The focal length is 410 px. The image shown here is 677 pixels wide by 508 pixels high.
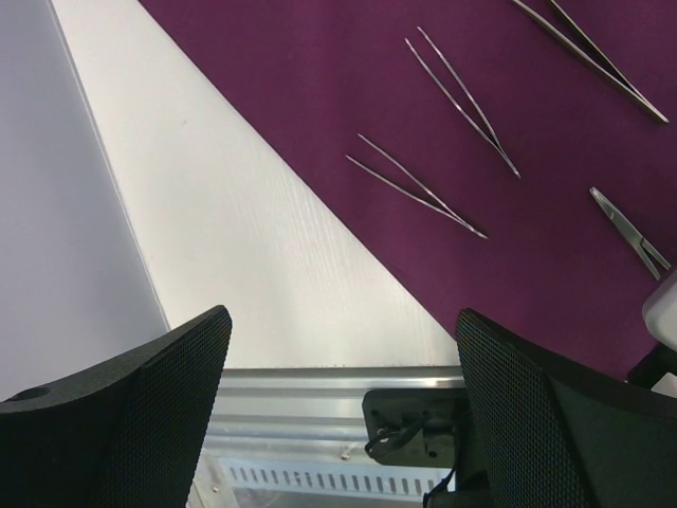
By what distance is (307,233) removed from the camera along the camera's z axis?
28.8cm

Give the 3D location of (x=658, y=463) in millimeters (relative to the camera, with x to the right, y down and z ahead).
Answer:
(41, 27, 54)

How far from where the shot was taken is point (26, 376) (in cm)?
28.5

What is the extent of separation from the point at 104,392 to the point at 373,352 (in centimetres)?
25.2

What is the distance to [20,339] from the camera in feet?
0.927

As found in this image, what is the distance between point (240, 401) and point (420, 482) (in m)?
0.167

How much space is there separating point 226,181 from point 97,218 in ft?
0.406

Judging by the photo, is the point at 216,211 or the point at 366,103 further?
the point at 216,211

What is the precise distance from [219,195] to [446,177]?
0.515ft

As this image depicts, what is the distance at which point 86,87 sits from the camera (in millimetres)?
286

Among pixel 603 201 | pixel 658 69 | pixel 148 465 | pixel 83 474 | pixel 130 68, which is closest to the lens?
pixel 83 474

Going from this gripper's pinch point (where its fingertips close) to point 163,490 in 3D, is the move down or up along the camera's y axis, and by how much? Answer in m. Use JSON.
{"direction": "down", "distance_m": 0.033}

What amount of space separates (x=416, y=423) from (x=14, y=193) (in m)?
0.344

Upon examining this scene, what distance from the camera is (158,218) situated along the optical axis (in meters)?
0.314

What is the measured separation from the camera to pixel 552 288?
0.260 metres

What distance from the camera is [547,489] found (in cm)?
8.1

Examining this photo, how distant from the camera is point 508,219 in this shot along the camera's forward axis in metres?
0.251

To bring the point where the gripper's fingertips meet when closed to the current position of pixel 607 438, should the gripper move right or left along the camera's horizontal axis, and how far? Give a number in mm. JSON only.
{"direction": "right", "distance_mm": 41}

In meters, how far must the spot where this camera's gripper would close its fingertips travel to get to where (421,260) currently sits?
0.137

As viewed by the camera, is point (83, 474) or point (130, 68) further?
point (130, 68)

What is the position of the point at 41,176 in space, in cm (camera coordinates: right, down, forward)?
(-23.2, -6.2, 31.2)

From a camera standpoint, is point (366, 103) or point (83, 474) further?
point (366, 103)

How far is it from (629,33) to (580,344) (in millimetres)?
182

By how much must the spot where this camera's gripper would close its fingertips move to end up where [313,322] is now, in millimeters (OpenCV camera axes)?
(-23, 29, 165)

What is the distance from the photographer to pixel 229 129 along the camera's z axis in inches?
10.73

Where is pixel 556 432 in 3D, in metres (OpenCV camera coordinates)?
(0.040, 0.033, 0.078)

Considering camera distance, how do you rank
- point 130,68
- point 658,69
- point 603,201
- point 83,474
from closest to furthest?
1. point 83,474
2. point 658,69
3. point 603,201
4. point 130,68
